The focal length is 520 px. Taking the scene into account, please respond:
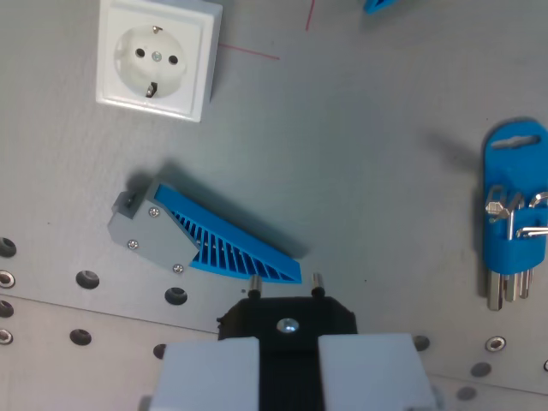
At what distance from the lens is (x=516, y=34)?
33.4 cm

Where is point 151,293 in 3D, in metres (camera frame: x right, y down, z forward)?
(-0.101, 0.067, 0.421)

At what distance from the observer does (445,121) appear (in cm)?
35.9

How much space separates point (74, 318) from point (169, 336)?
79mm

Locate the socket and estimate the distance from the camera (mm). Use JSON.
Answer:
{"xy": [157, 58], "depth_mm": 302}

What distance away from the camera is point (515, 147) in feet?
1.201

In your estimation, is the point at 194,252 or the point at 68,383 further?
the point at 68,383

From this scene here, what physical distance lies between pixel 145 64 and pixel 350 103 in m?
0.135

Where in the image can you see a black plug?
(288, 321)

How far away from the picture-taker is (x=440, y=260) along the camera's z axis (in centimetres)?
41.1

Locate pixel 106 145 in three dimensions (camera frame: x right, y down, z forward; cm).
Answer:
(-11.8, -4.5, 36.1)

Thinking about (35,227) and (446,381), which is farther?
(446,381)

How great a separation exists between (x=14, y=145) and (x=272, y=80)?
0.604 ft

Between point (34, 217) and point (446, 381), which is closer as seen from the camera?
point (34, 217)

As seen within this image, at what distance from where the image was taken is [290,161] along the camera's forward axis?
36.9 cm

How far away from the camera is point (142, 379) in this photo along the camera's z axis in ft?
1.525

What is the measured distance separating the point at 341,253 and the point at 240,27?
0.604 feet

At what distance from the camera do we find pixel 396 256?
409 millimetres

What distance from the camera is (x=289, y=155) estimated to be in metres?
0.367
